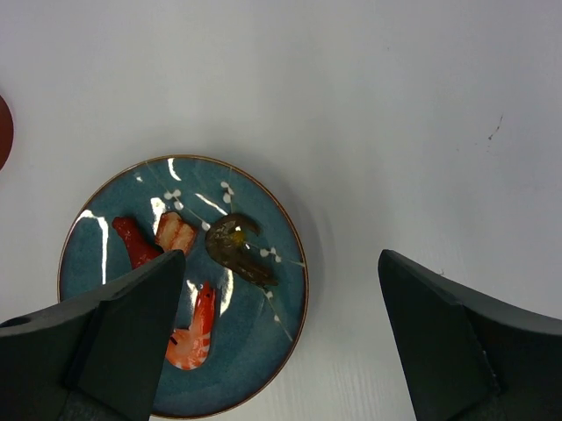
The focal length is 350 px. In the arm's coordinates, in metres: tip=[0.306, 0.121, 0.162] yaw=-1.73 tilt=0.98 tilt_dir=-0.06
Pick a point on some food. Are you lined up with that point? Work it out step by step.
Food: pixel (235, 250)
Going straight down, the gripper lands at: (305, 254)
Error right in the image ≈ -0.059 m
Error up in the image ≈ 0.003 m
Image right, in the arm's axes = (cos(yaw), sin(yaw)) = (cos(-1.73), sin(-1.73)) = (-0.159, -0.987)
Image up, in the arm's axes = (-sin(yaw), cos(yaw)) = (0.987, -0.159)
Move = error right * image right + error up * image up = -0.059 * (-0.159, -0.987) + 0.003 * (0.987, -0.159) = (0.012, 0.058) m
Goal = tip + move = (0.306, 0.121) + (0.012, 0.058) = (0.318, 0.179) m
Distance to move = sqrt(0.012^2 + 0.058^2) = 0.059 m
Lined up (within 0.02 m)? 0.059 >= 0.02, so no
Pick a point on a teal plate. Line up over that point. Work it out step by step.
Teal plate: pixel (255, 324)
Going straight down, the gripper lands at: (305, 254)
Error right in the image ≈ -0.044 m
Error up in the image ≈ -0.059 m
Image right, in the arm's axes = (cos(yaw), sin(yaw)) = (cos(-1.73), sin(-1.73)) = (-0.159, -0.987)
Image up, in the arm's axes = (-sin(yaw), cos(yaw)) = (0.987, -0.159)
Move = error right * image right + error up * image up = -0.044 * (-0.159, -0.987) + (-0.059) * (0.987, -0.159) = (-0.051, 0.053) m
Goal = tip + move = (0.306, 0.121) + (-0.051, 0.053) = (0.255, 0.174) m
Distance to move = sqrt((-0.051)^2 + 0.053^2) = 0.074 m
Lined up before moving (within 0.02 m)? 0.074 >= 0.02, so no
